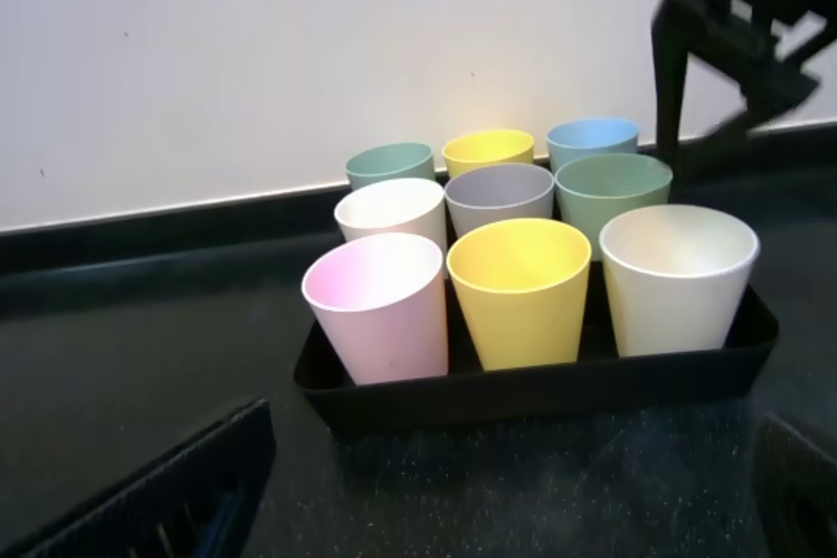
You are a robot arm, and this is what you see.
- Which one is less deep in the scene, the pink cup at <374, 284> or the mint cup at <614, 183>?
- The pink cup
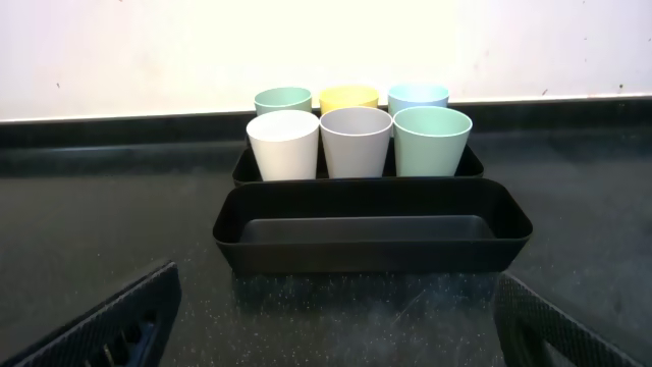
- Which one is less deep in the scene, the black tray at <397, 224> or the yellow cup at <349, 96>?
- The black tray
